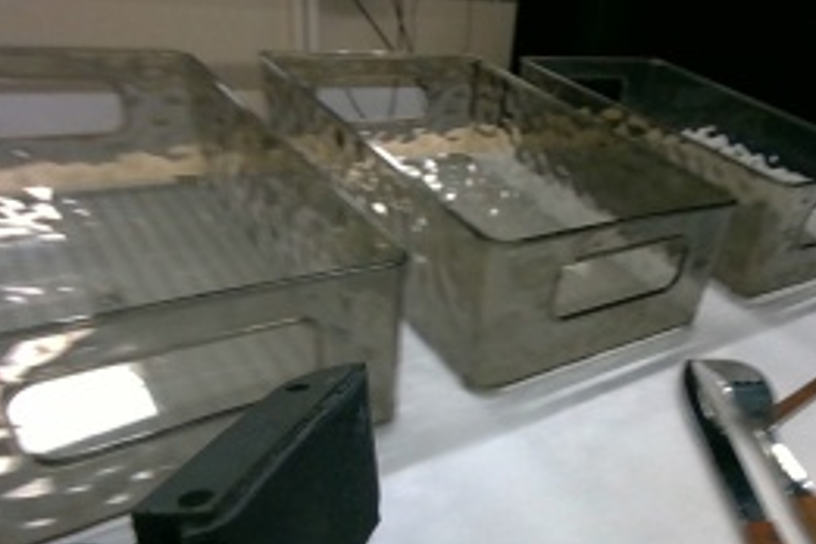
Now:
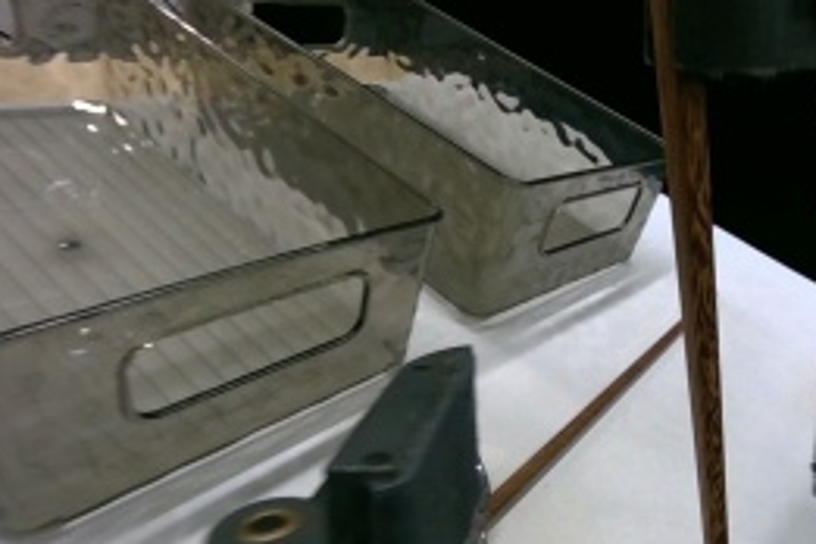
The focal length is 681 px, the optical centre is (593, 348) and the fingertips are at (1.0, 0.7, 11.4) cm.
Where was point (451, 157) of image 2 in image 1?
[731, 170]
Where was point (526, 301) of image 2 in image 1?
[781, 289]
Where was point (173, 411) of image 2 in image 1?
[573, 318]
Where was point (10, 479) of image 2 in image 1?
[490, 345]
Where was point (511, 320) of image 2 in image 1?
[769, 302]
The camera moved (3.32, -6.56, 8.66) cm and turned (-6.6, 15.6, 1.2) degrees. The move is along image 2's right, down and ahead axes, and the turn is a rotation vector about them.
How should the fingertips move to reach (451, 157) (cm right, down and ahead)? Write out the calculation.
Same point in image 1: (731, 170)
Lens distortion: small
With the camera's turn undone = (731, 170) rotated by (6.6, -15.6, -1.2) degrees = (540, 86)
Parallax in x = 540 - 451 = 89 px
Pixels from centre = 540 - 593 = -53 px
Depth = (focal length * move right - pixels from centre * move ahead) / parallax = (681 * 3.32 - (-53) * 8.66) / 89 = (2260.92 - (-458.98)) / 89 = 2719.9 / 89 = 30.6 cm
Right of the camera = (x - centre x) * depth / focal length = (451 - 593) * 30.6 / 681 = -6.4 cm
Down from the camera = (y - centre y) * depth / focal length = (157 - 348) * 30.6 / 681 = -8.6 cm
Offset = (right, down, depth) - fingertips = (-6.4, -8.6, 30.6) - (1.0, 0.7, 11.4) = (-7.4, -9.3, 19.2) cm
Would closing now pinch that exact spot? no
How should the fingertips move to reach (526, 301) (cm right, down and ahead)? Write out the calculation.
Same point in image 1: (781, 289)
Lens distortion: small
With the camera's turn undone = (781, 289) rotated by (6.6, -15.6, -1.2) degrees = (590, 210)
Parallax in y = 210 - 301 = -91 px
Pixels from centre = 210 - 348 = -138 px
Depth = (focal length * move down - pixels from centre * move ahead) / parallax = (681 * (-6.56) - (-138) * 8.66) / (-91) = (-4467.36 - (-1195.08)) / (-91) = -3272.28 / (-91) = 36.0 cm
Right of the camera = (x - centre x) * depth / focal length = (526 - 593) * 36.0 / 681 = -3.5 cm
Down from the camera = (y - centre y) * depth / focal length = (301 - 348) * 36.0 / 681 = -2.5 cm
Offset = (right, down, depth) - fingertips = (-3.5, -2.5, 36.0) - (1.0, 0.7, 11.4) = (-4.5, -3.2, 24.6) cm
Would closing now pinch that exact spot? no
